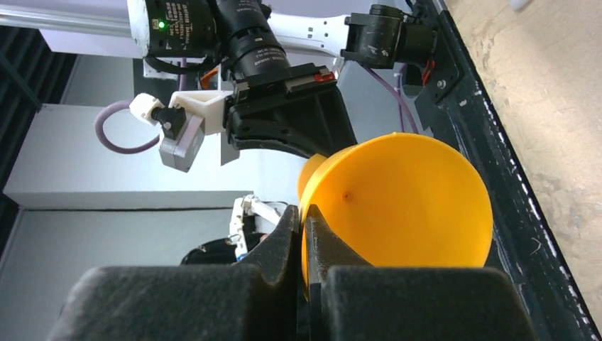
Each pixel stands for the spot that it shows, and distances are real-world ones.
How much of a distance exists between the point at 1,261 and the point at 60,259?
0.42m

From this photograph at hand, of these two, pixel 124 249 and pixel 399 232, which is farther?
pixel 124 249

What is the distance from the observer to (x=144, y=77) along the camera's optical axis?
3.738 ft

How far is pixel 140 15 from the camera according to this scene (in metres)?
0.24

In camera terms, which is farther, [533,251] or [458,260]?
[533,251]

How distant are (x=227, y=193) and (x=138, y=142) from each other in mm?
905

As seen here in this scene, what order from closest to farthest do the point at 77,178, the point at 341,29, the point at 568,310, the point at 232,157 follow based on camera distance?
the point at 568,310, the point at 341,29, the point at 232,157, the point at 77,178

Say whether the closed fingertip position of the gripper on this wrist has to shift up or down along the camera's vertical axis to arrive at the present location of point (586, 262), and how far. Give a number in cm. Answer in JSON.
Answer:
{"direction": "down", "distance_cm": 6.8}

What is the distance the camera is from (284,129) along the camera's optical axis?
265mm

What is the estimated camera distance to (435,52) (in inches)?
19.36

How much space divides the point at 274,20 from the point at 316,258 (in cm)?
51.4

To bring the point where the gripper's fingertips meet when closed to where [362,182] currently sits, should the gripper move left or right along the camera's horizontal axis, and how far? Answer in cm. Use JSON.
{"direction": "right", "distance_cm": 3.1}

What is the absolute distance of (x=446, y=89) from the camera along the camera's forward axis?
1.550 feet

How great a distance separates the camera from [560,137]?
0.32 meters

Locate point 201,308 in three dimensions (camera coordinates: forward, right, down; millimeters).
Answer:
(32, -11, 14)

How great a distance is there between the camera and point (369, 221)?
0.17 metres

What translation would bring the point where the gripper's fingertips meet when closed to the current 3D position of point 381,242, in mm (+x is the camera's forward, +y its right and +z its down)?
(14, 41, 20)

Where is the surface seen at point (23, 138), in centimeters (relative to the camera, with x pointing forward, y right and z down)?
(260.5, -242.3, -32.0)

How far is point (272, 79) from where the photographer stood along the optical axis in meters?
0.25

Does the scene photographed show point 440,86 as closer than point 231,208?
Yes

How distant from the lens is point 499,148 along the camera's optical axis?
386 millimetres

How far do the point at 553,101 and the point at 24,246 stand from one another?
3.48 meters

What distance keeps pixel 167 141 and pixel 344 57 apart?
335mm

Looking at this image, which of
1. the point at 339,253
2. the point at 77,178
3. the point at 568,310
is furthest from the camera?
the point at 77,178

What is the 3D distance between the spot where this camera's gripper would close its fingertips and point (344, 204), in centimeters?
2.8

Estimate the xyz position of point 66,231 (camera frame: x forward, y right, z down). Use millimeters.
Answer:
(2623, -2072, 485)

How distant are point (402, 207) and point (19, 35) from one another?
12.014ft
